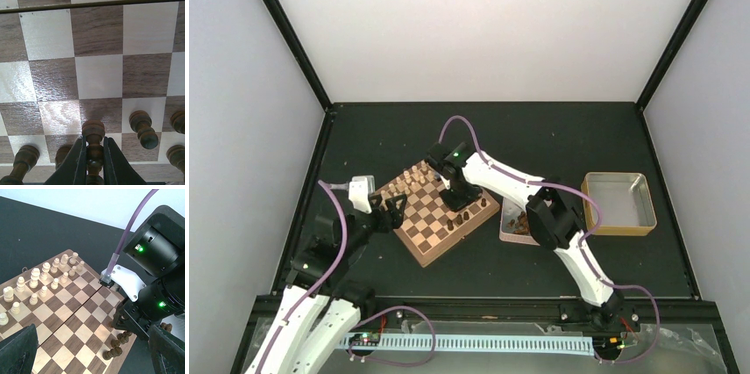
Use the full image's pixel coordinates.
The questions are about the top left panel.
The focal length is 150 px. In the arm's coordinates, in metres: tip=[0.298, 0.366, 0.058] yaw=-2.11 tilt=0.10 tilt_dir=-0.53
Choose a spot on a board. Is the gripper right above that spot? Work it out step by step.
Board: pixel (99, 73)
Spot straight below the gripper: (94, 145)
Error right in the picture ≈ 0.004 m
Error up in the picture ≈ 0.042 m
Picture right, in the arm's axes = (cos(yaw), sin(yaw)) = (cos(-2.11), sin(-2.11)) = (-0.513, -0.858)
Picture up, in the arm's axes = (-sin(yaw), cos(yaw)) = (0.858, -0.513)
Move = error right × picture right + error up × picture up = 0.004 × (-0.513, -0.858) + 0.042 × (0.858, -0.513) = (0.034, -0.025) m
New position = tip + move = (0.298, 0.366) + (0.034, -0.025) = (0.332, 0.341) m
Distance to move = √(0.034² + (-0.025)²) = 0.042 m
Lined up (within 0.02 m)? 0.042 ≥ 0.02, so no
